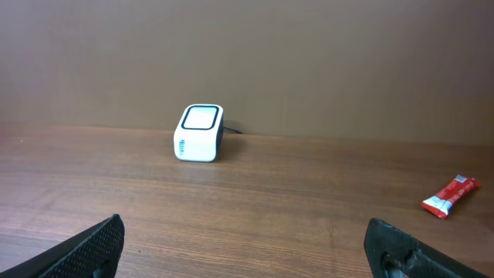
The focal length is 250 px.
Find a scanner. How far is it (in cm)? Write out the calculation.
Position in the image: (199, 133)
Endpoints: (178, 159), (222, 110)
Span in pixels = √((222 − 178)² + (159 − 110)²) = 66 px
Actual span ≈ 14.1 cm
Depth = focal length × actual span ÷ span in pixels = 250 × 14.1 ÷ 66 = 53.4 cm
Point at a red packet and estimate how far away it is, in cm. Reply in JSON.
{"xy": [451, 196], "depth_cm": 39.0}
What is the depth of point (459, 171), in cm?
47.3
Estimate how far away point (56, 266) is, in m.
0.062
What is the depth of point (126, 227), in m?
0.355
